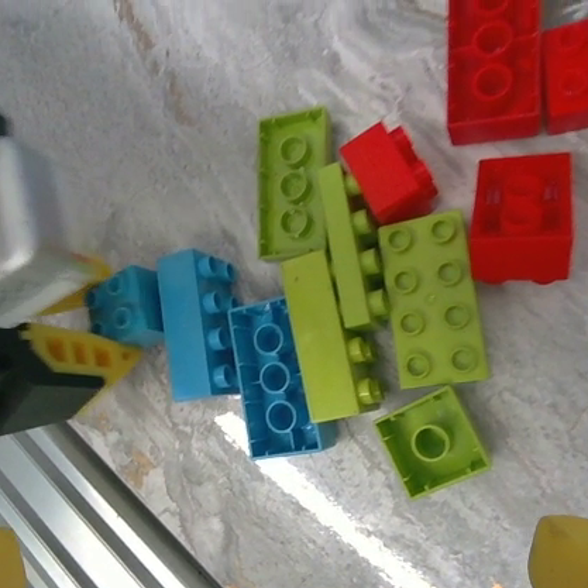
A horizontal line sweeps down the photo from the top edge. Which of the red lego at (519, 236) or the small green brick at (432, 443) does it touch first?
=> the red lego
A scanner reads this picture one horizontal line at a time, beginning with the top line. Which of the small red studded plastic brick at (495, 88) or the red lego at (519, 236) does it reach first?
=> the small red studded plastic brick
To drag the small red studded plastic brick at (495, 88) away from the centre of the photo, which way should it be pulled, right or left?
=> right
